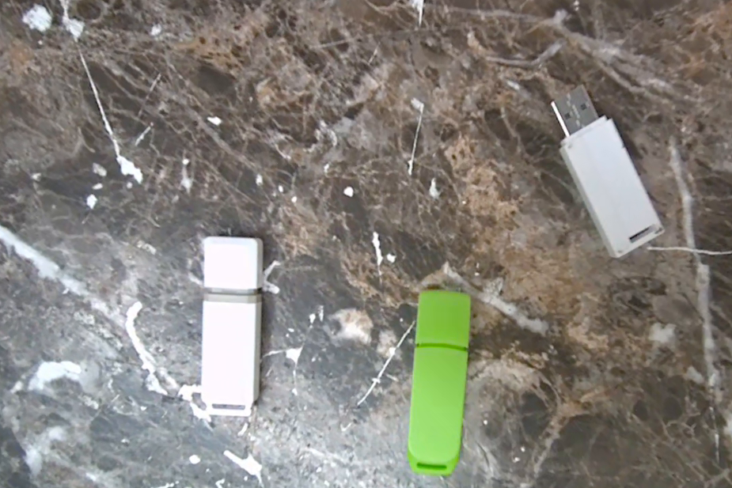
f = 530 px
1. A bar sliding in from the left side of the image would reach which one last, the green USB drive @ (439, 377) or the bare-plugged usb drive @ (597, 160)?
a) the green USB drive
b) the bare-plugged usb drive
b
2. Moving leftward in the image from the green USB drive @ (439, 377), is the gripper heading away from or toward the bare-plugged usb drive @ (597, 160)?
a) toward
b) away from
b
